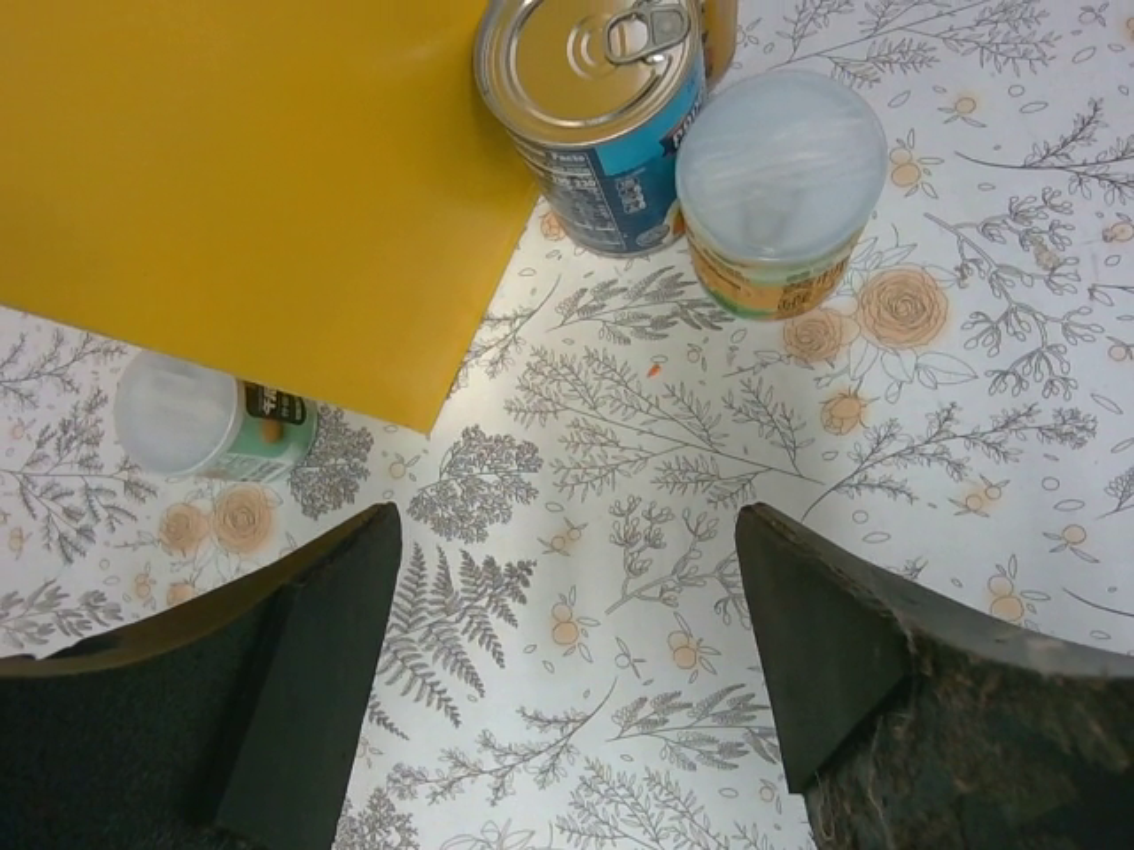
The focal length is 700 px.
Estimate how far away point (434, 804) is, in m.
0.34
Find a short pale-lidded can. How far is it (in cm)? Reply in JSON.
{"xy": [780, 169], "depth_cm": 25.3}
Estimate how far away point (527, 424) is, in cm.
35.4
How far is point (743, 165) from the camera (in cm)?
25.6
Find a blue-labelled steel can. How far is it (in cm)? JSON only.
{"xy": [592, 89], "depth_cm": 25.4}
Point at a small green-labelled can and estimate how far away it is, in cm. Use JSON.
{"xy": [195, 422], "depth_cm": 31.9}
